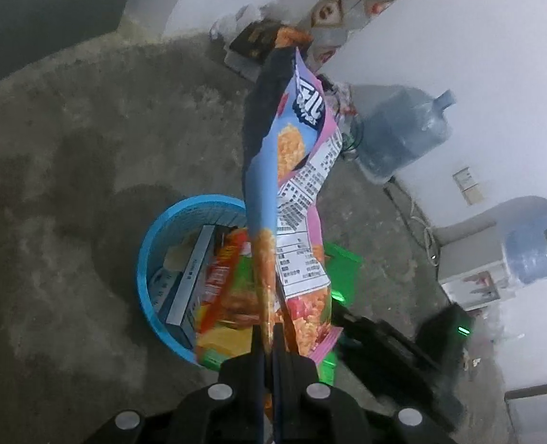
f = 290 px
Along the camera's viewing axis, the surface at [55, 60] is 58 cm out.
The distance from the camera to the surface at [36, 337] comes out to 36 cm.
The straight-line distance between the surface at [26, 316] and the surface at [36, 337] is 4 cm.
The Euclidean distance from the surface at [55, 60] to the surface at [49, 106] measures 20 cm.
Relative to the camera, the surface at [341, 90] sits at a depth of 110 cm.
When the surface at [426, 59] and the surface at [26, 316] are compared by distance to the camera, the closer is the surface at [26, 316].
